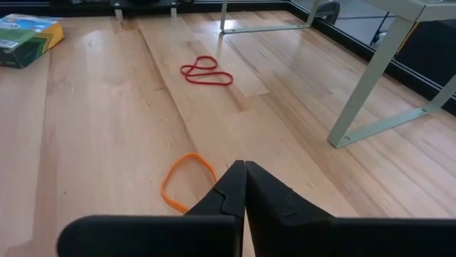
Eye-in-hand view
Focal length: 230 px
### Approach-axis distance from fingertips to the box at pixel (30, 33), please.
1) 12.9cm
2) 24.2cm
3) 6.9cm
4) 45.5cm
2

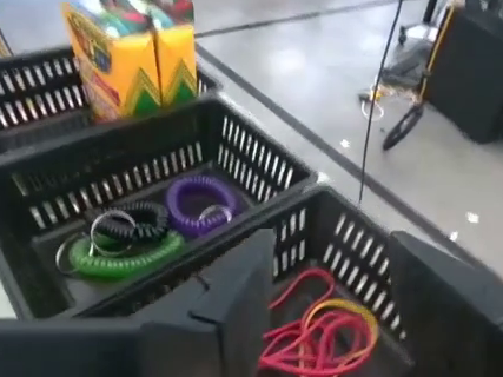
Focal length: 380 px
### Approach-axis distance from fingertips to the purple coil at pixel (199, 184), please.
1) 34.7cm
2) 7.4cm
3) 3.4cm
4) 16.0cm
4

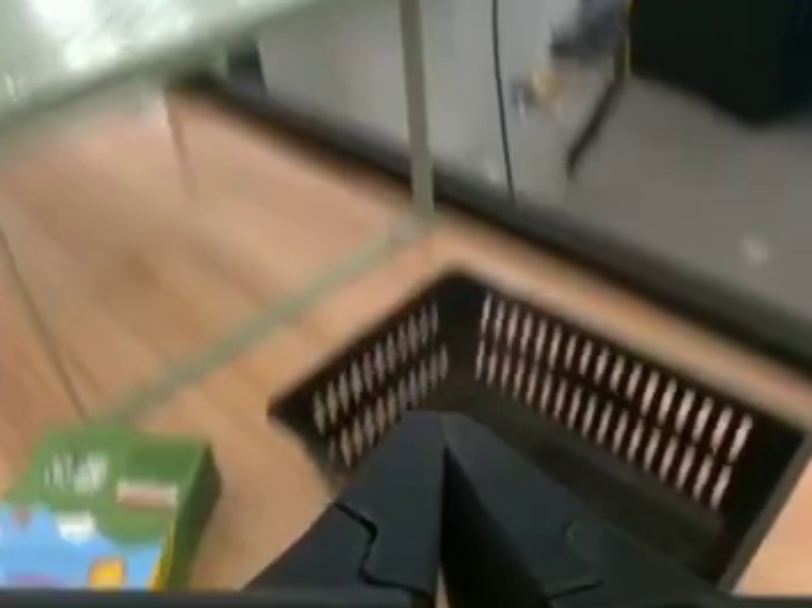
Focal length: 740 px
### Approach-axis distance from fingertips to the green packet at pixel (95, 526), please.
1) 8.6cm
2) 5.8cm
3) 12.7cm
3

